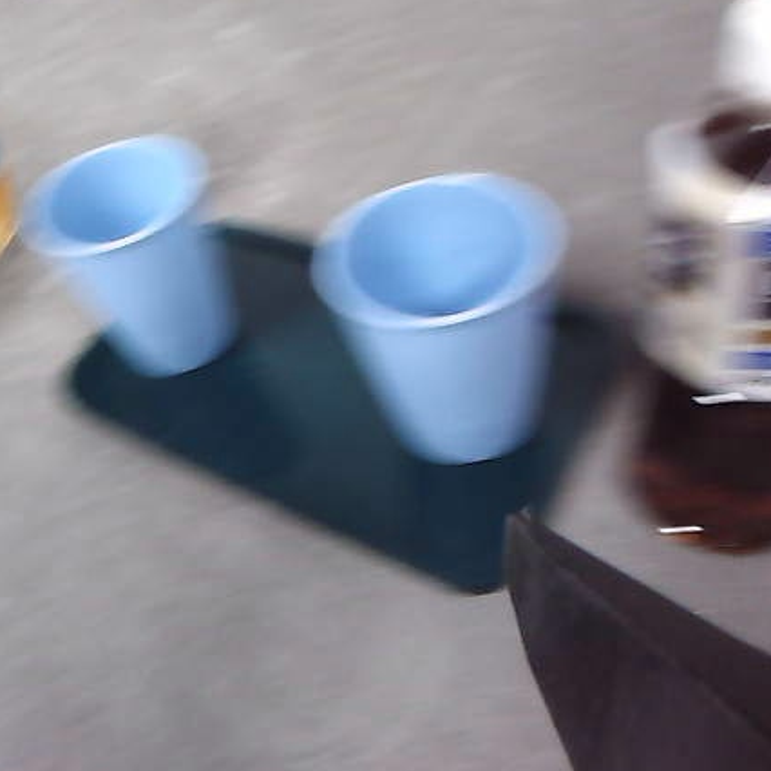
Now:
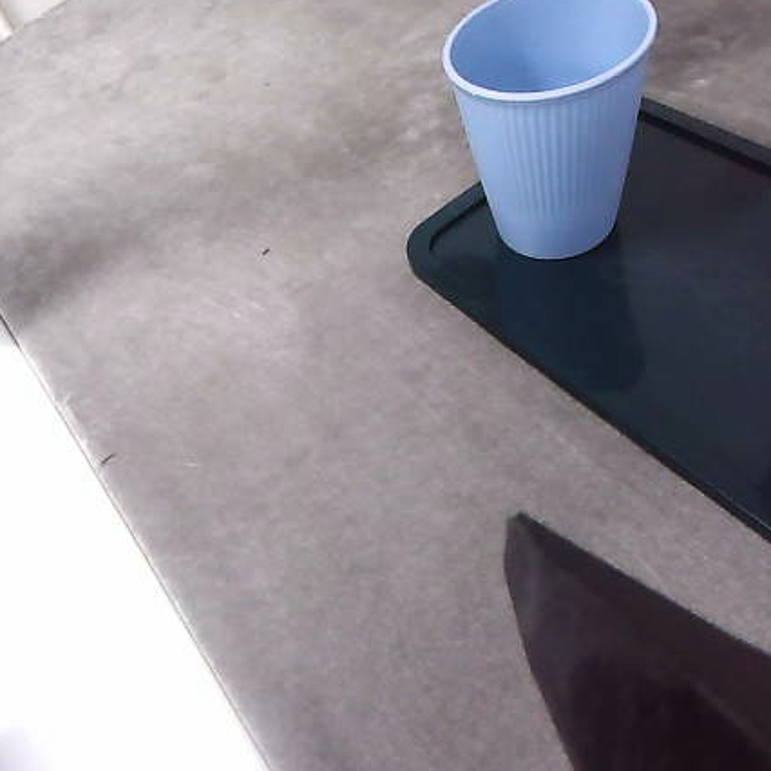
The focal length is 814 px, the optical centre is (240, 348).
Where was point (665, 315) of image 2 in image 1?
[275, 401]
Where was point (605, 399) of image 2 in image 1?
[244, 486]
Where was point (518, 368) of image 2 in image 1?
[171, 478]
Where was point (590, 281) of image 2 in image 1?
[213, 385]
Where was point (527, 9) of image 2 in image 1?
[94, 171]
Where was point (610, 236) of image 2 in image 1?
[221, 343]
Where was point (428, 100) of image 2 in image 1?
hidden
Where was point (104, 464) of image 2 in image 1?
out of view
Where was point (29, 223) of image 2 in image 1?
out of view
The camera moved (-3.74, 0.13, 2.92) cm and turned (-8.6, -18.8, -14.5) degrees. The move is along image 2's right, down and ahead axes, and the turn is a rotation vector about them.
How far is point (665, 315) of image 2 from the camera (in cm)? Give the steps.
In image 1: (275, 401)
Lens distortion: small
With the camera's turn undone = (275, 401) rotated by (8.6, 18.8, 14.5) degrees = (554, 321)
Parallax in x = 554 − 665 = -111 px
Pixels from centre = 554 − 240 = 314 px
Depth = (focal length × move right − pixels from centre × move ahead) / parallax = (814 × (-3.74) − 314 × 2.92) / (-111) = (-3044.36 − 916.88) / (-111) = -3961.24 / (-111) = 35.7 cm
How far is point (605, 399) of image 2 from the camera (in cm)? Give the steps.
In image 1: (244, 486)
Lens distortion: small
With the camera's turn undone = (244, 486) rotated by (8.6, 18.8, 14.5) degrees = (496, 398)
Parallax in x = 496 − 605 = -109 px
Pixels from centre = 496 − 240 = 256 px
Depth = (focal length × move right − pixels from centre × move ahead) / parallax = (814 × (-3.74) − 256 × 2.92) / (-109) = (-3044.36 − 747.52) / (-109) = -3791.88 / (-109) = 34.8 cm
